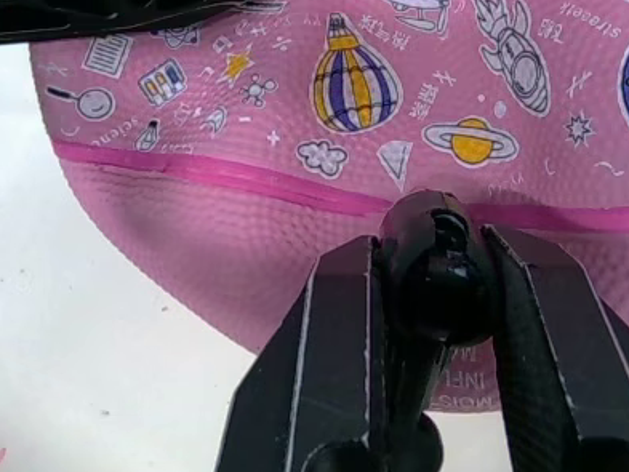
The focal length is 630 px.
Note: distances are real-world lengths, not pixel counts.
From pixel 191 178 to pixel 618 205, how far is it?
0.273ft

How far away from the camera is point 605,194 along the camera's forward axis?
0.101 meters

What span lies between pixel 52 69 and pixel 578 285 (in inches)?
4.48

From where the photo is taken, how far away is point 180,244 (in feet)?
0.446

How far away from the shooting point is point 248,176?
0.423ft

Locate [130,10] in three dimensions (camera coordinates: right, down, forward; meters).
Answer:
(-0.034, -0.042, 0.118)

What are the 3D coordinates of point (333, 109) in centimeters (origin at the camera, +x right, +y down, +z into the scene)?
(0.4, -2.5, 12.5)

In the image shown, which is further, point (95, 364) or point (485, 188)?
point (95, 364)

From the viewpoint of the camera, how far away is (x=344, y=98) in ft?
0.406

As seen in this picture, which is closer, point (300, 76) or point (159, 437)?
point (300, 76)

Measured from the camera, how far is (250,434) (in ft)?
0.205

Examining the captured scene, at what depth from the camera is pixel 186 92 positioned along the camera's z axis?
131 millimetres

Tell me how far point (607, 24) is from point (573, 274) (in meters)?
0.047

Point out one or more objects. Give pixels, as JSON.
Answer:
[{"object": "needle", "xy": [436, 282]}]

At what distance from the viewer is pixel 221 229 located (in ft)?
0.433

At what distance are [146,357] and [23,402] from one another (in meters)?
0.048

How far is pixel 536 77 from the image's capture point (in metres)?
0.107
